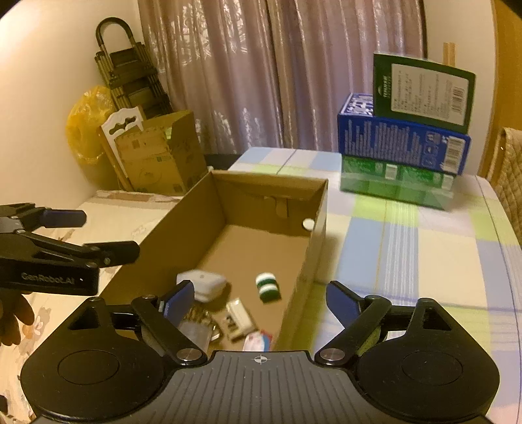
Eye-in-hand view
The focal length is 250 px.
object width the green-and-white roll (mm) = 31
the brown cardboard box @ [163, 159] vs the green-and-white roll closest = green-and-white roll
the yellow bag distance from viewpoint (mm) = 1068
